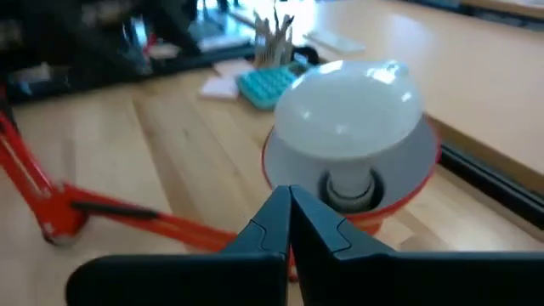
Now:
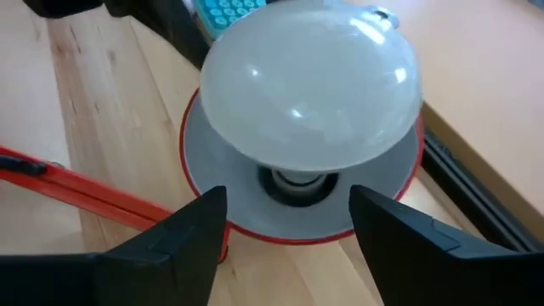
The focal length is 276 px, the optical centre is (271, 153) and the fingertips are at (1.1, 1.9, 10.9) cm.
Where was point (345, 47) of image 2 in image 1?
[365, 88]
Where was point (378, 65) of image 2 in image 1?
[388, 94]
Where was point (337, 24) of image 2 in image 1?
[359, 76]
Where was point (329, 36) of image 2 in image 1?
[354, 84]
